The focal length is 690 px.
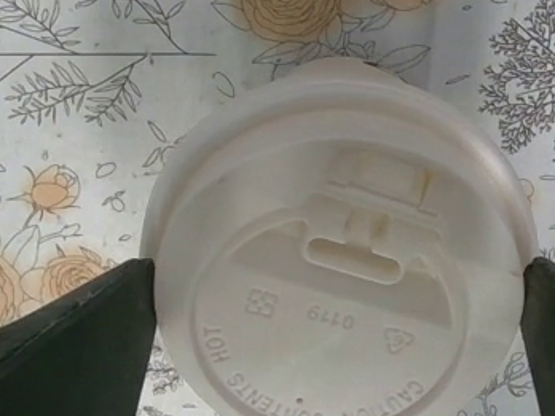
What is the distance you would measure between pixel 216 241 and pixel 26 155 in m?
0.15

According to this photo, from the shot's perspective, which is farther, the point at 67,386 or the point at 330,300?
the point at 330,300

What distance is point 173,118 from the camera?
25.8 cm

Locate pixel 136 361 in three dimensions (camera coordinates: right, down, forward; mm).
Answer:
(-28, 31, 142)

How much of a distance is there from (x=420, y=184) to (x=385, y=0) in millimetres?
132

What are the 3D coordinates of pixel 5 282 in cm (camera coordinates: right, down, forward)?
(-10.5, 2.9, 27.9)

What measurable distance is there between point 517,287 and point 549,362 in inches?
0.70

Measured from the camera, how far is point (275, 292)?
143 mm

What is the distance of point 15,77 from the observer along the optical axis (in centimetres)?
25.5

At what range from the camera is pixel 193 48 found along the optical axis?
25.0 centimetres

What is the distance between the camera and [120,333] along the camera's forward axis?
131 mm

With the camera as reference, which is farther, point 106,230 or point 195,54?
point 106,230

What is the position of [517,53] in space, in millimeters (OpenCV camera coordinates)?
(90, -58, 249)

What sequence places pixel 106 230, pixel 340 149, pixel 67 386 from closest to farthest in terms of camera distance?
pixel 67 386 < pixel 340 149 < pixel 106 230

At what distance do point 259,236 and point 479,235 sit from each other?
0.144 feet

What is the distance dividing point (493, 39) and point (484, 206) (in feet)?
0.45

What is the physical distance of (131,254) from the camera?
275 mm

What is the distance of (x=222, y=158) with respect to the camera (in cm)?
13.5

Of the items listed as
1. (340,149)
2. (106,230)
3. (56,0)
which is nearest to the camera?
(340,149)

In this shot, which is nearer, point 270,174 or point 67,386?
point 67,386

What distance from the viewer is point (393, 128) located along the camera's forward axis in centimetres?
13.0

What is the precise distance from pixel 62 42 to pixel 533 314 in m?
0.19

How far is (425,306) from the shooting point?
14.2 centimetres
